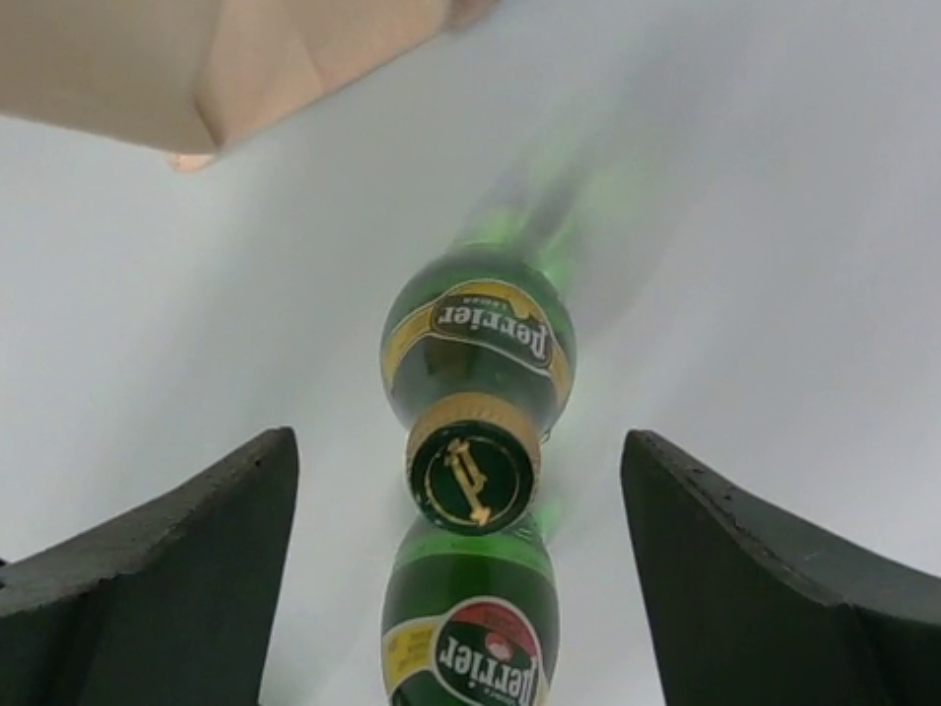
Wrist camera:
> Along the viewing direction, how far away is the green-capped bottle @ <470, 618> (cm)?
24.9cm
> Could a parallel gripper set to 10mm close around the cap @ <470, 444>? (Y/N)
N
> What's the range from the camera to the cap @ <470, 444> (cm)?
15.4cm
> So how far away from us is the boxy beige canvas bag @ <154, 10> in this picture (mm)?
234mm
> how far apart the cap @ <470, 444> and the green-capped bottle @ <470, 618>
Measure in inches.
4.6in
